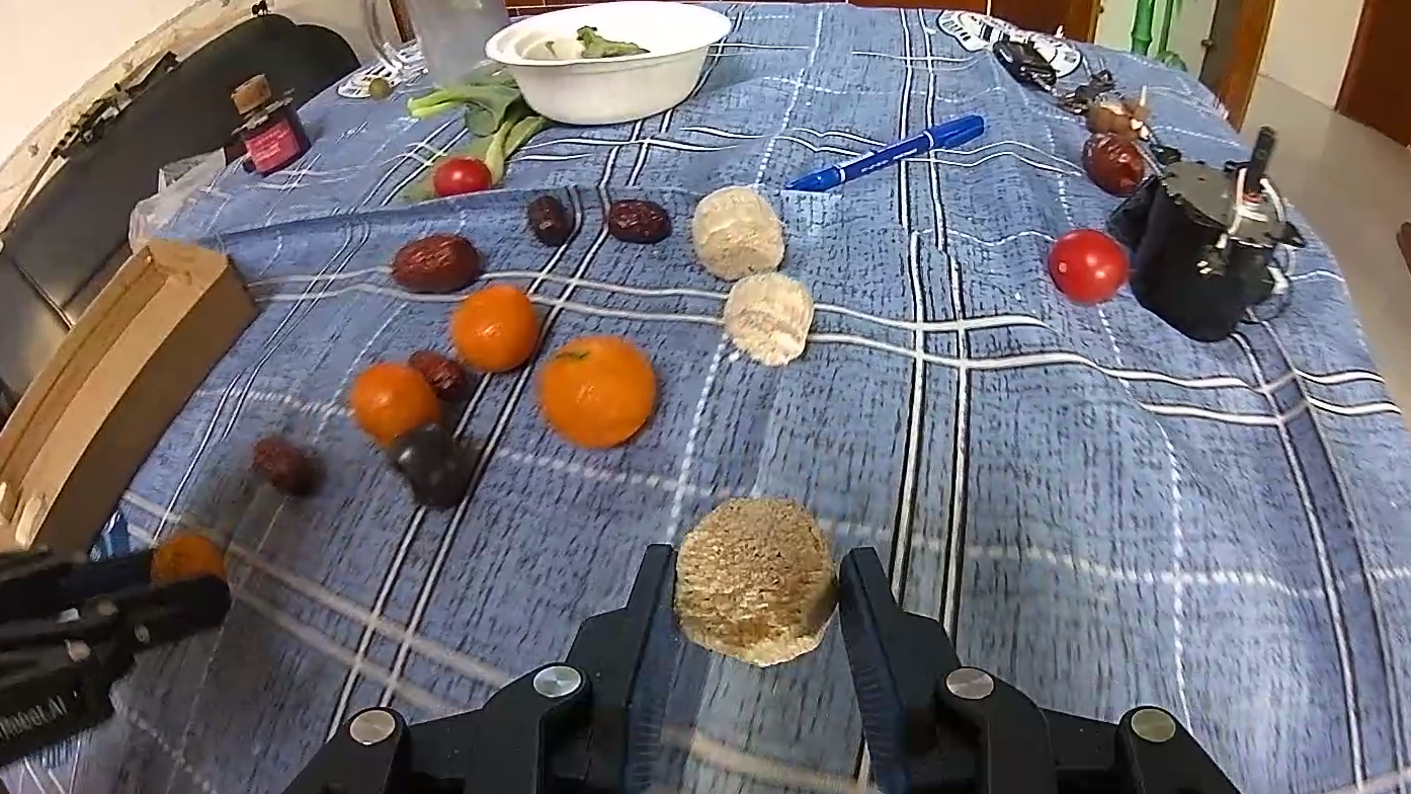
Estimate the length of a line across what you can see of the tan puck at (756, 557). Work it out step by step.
Actual span: about 3.1 cm
Edges: (748, 663), (762, 498)
Span in pixels = sqrt((762 - 748)^2 + (663 - 498)^2) = 166 px
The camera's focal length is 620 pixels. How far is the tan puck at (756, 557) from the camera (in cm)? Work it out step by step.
Depth = focal length * actual span / span in pixels = 620 * 3.1 / 166 = 11.6 cm
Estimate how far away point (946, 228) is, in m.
0.255
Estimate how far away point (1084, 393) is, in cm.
18.4
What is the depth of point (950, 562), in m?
0.162
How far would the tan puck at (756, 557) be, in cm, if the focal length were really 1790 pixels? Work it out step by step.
Depth = focal length * actual span / span in pixels = 1790 * 3.1 / 166 = 33.4 cm
